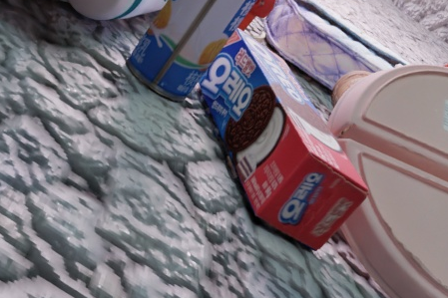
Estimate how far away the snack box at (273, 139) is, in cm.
65.4
